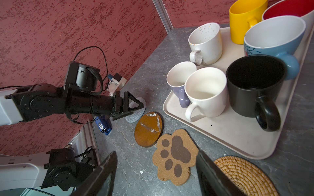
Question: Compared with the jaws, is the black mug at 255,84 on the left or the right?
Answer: right

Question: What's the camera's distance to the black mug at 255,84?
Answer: about 0.26m

